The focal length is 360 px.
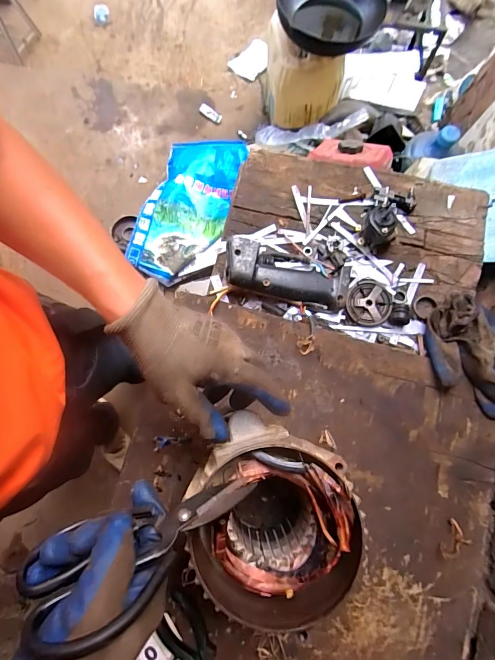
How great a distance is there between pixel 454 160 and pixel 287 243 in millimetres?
663

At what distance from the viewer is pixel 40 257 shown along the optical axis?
30.5 centimetres

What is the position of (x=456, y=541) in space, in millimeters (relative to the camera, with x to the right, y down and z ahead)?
(263, 270, 482)

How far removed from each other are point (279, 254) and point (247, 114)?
1.217 meters

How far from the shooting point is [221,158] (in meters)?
1.284

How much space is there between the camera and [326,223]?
558mm

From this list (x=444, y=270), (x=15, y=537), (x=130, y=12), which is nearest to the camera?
(x=444, y=270)

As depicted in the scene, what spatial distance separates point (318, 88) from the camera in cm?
121.4

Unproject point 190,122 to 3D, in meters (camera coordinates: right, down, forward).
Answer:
(-0.245, -0.870, 1.532)

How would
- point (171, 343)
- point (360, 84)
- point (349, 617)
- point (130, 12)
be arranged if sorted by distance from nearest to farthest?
point (171, 343)
point (349, 617)
point (360, 84)
point (130, 12)

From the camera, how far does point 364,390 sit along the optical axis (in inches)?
20.29

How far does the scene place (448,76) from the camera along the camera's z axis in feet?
5.821

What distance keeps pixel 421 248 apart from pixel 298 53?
0.924 m

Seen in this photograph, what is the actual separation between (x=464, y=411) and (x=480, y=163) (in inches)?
26.53

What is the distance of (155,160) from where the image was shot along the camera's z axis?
1.499 meters

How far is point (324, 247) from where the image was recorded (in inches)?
21.67

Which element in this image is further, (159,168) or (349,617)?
(159,168)

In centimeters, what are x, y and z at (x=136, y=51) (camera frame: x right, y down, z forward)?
(-55.4, -136.8, 178.2)

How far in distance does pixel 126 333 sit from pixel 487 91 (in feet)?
4.752

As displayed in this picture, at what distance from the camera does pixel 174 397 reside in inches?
11.74

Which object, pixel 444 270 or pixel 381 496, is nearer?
pixel 381 496

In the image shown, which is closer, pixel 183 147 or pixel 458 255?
pixel 458 255

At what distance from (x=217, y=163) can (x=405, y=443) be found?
3.698ft
